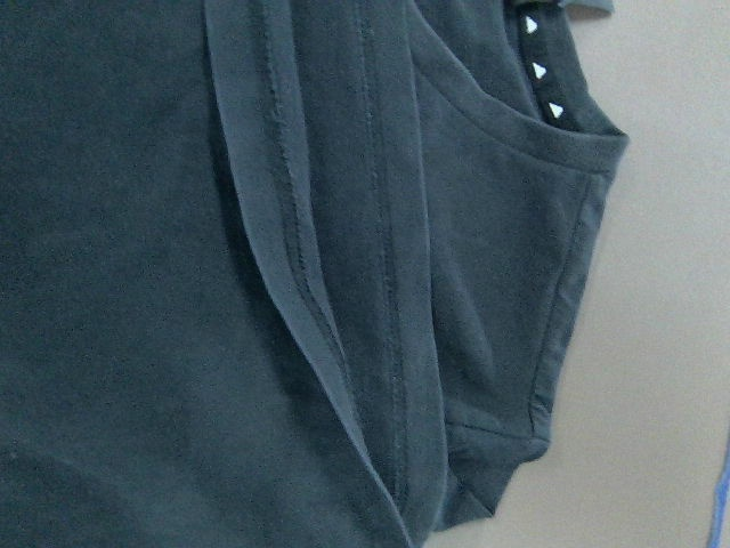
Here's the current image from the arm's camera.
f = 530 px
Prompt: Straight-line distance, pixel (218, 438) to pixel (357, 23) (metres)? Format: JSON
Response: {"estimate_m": 0.169}

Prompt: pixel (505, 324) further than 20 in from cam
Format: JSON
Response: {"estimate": false}

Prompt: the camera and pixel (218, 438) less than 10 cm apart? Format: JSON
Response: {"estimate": false}

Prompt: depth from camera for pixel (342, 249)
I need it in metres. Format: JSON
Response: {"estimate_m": 0.213}

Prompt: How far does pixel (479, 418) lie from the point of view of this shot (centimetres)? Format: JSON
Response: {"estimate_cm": 23.4}

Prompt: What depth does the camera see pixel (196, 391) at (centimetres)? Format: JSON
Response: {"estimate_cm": 19.2}

